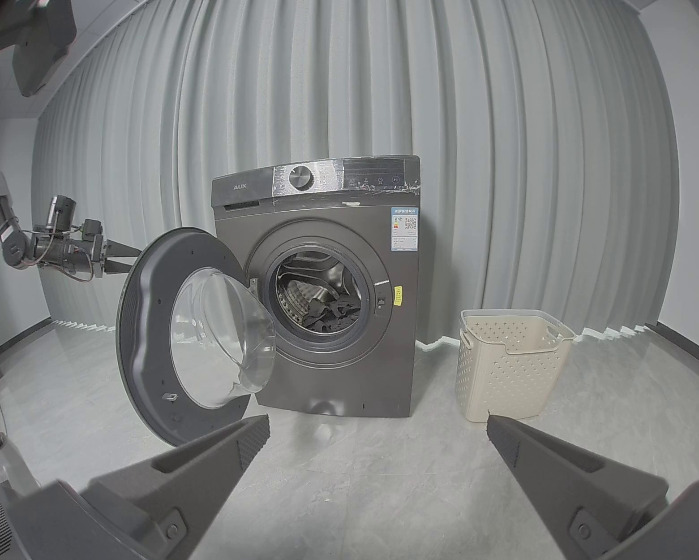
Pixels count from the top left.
| sensor-to-spot at (x=495, y=232) distance | 103.0cm |
| the spot at (x=439, y=485) range from camera | 46.9cm |
| sensor-to-spot at (x=371, y=413) distance | 74.3cm |
| measured depth of the spot at (x=418, y=338) | 121.0cm |
| the spot at (x=216, y=134) distance from viewpoint | 107.0cm |
| the spot at (x=321, y=282) depth (from camera) | 94.7cm |
